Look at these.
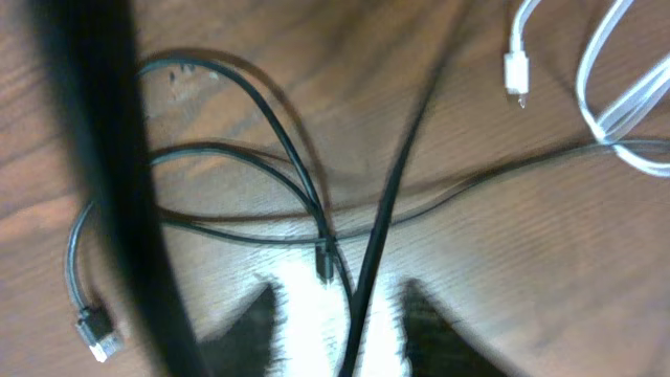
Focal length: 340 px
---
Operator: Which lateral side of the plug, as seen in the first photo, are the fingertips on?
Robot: right
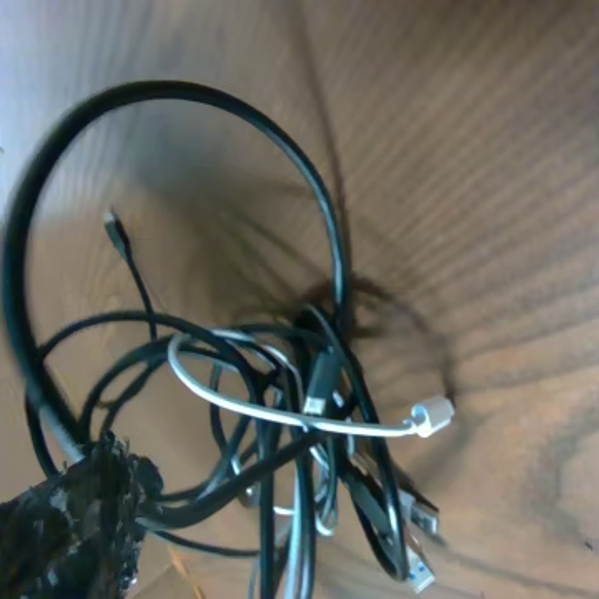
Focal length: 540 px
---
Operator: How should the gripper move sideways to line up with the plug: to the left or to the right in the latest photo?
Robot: right
